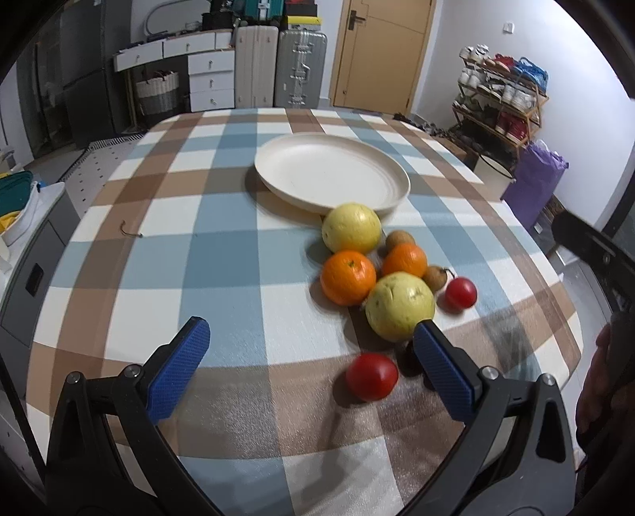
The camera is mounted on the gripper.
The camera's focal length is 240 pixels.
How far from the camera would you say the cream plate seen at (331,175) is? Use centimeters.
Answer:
31.1 centimeters
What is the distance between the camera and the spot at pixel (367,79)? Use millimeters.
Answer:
1936 millimeters
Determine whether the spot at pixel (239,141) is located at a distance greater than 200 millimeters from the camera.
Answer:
yep
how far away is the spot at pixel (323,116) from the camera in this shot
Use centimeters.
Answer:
51.0 centimeters
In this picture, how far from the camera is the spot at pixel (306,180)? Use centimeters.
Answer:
29.6 centimeters
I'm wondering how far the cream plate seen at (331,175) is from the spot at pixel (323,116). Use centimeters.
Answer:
28.9 centimeters
